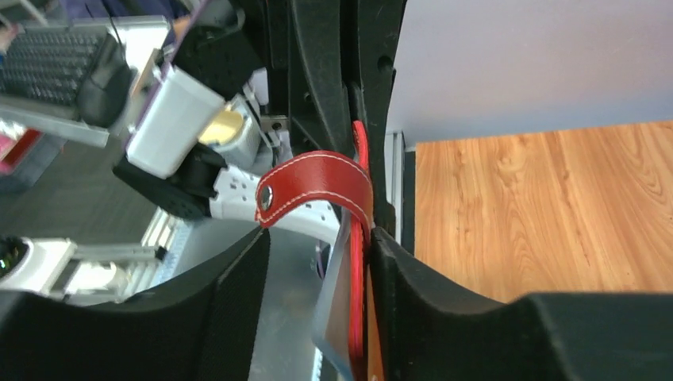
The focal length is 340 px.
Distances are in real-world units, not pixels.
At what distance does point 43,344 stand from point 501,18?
0.649 m

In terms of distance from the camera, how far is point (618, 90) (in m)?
0.601

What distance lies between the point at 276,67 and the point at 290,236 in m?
0.524

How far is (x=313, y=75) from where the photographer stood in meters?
0.151

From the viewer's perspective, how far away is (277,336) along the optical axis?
1.837ft

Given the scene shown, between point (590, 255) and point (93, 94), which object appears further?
point (590, 255)

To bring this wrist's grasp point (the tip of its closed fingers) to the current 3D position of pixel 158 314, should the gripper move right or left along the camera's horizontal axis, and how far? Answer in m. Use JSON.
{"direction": "left", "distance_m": 0.022}

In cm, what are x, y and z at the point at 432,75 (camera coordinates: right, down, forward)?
(18.5, -21.1, 63.7)

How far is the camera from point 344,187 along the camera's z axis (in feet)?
0.376

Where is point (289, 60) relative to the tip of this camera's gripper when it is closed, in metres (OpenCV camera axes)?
(-0.016, -0.082, 0.018)

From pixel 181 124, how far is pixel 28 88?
0.409 m

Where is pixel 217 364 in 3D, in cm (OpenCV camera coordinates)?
(-2.8, 4.2, 8.1)

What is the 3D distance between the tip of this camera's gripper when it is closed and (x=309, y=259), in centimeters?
49.8

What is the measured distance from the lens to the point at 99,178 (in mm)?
2559

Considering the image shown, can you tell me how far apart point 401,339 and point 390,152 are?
2.222 feet

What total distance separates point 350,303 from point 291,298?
50.7 centimetres

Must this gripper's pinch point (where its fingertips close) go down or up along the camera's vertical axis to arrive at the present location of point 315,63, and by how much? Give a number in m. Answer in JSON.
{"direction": "up", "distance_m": 0.074}

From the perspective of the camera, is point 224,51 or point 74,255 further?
point 74,255

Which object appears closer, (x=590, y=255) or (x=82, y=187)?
(x=590, y=255)

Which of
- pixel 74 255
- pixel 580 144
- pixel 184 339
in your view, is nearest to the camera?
pixel 184 339

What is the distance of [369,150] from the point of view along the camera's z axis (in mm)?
158

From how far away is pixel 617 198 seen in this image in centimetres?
53.9

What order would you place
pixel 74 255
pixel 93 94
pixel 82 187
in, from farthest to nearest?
1. pixel 82 187
2. pixel 74 255
3. pixel 93 94

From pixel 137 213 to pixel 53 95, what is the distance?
189.7 cm

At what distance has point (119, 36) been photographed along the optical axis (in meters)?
0.510

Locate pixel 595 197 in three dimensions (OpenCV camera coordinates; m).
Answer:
(0.426, 0.014, 0.549)

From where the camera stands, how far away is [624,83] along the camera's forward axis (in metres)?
0.591
